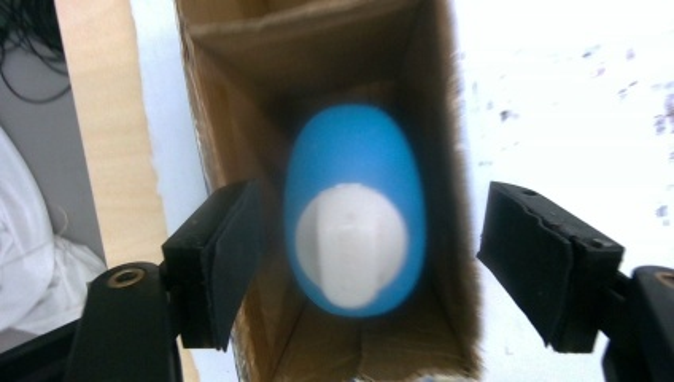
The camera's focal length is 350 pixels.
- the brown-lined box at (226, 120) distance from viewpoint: 0.15 m
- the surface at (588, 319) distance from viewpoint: 0.07 m
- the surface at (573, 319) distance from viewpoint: 0.07 m
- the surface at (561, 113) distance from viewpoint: 0.27 m
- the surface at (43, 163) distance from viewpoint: 1.05 m
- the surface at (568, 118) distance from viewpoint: 0.27 m
